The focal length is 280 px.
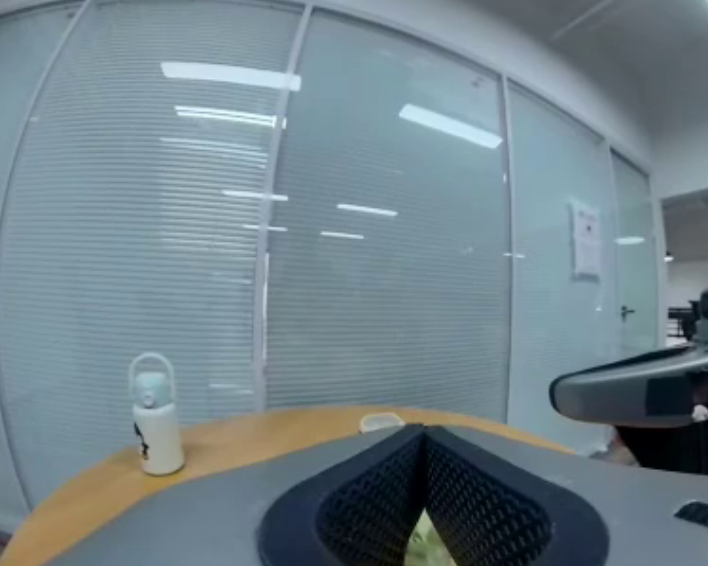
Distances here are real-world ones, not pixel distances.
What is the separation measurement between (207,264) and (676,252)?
4.239 metres

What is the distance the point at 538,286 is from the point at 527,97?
113.4cm

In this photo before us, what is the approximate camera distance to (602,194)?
1.442 metres

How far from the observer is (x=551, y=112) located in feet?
4.425

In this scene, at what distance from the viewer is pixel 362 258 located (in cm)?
102.6

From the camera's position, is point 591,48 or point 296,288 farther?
point 591,48

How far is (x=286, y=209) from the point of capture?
970 mm

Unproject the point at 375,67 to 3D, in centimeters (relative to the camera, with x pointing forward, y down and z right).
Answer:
(107.2, -93.5, 5.7)

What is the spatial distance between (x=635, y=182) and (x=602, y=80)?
3.158 ft

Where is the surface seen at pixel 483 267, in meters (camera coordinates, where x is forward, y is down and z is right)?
(1.153, -0.068, 0.560)

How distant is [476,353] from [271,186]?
3.396 ft

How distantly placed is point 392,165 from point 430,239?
32.9 cm

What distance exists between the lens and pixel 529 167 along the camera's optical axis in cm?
125.8

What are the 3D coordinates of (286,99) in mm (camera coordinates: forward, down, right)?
(979, -680, -273)

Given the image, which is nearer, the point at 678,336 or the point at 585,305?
the point at 585,305

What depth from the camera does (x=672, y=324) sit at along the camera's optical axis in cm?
183.4

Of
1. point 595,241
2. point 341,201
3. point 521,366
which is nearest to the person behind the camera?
point 341,201

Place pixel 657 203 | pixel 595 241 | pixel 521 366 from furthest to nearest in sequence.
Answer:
pixel 657 203 > pixel 595 241 > pixel 521 366

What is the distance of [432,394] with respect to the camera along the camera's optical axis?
106.7cm

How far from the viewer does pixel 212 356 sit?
0.883m

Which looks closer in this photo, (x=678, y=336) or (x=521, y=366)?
(x=521, y=366)

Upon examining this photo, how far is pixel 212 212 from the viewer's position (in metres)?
0.910

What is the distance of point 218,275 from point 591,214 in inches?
79.41
